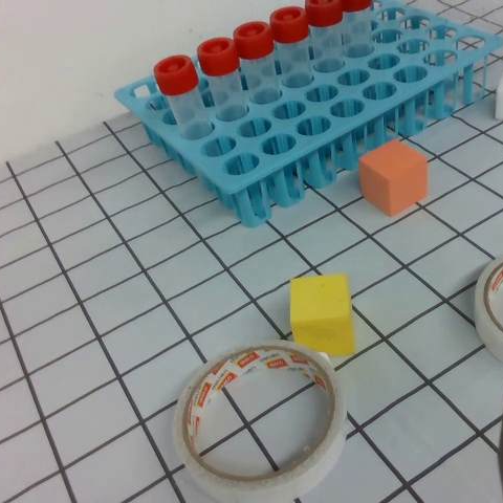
The tape roll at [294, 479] is the goal; which way does the orange cube at [393, 170] move relative to the camera: farther or closer? Answer: Closer.
With fingers that open to 20 mm, is the yellow cube at [321, 304] too wide for the gripper to close around it? Answer: Yes.
The red cap at [218, 55] is the target. Which way does the tape roll have to move in the image to reach it, right or left? Answer: Left.
For the orange cube at [393, 170] to end up at the tape roll, does it shift right or left? Answer: Left.
For moving the tape roll to the yellow cube at [321, 304], state the direction in the image: up or down. Answer: Up.
